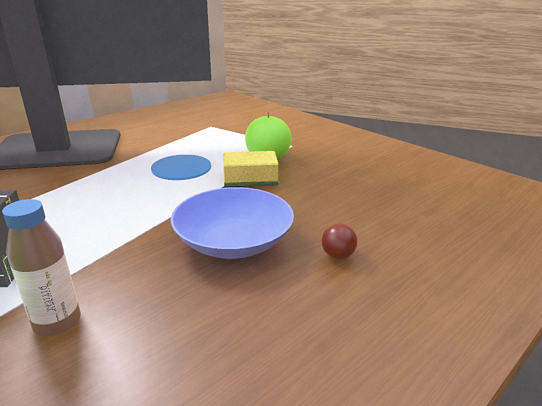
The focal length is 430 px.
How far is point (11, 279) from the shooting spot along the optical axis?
0.470 m

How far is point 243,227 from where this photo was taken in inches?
22.56

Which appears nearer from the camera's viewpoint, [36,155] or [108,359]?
[108,359]

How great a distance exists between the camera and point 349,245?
1.629 feet

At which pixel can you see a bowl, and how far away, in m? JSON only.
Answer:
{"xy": [232, 221], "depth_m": 0.586}

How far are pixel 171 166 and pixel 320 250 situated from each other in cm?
33.9

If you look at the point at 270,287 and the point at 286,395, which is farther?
the point at 270,287

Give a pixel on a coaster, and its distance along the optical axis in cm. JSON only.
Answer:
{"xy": [181, 167], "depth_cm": 74.2}

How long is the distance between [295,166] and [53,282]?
469 mm

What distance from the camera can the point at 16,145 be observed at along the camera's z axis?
0.813 meters

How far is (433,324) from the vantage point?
0.424 m

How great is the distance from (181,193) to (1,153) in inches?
14.84

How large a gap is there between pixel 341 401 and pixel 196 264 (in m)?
0.233

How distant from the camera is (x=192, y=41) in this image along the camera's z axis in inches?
30.45

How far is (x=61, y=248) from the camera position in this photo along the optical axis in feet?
1.278

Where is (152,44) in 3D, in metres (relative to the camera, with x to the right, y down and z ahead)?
(-0.212, -0.283, 0.763)

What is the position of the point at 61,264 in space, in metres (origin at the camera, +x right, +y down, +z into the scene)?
(-0.190, 0.056, 0.388)

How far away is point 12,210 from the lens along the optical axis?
359mm

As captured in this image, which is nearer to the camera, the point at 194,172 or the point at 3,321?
the point at 3,321

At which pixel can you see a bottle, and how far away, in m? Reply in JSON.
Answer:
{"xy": [40, 268], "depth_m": 0.372}

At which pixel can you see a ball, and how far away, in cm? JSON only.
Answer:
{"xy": [339, 241], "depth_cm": 49.4}
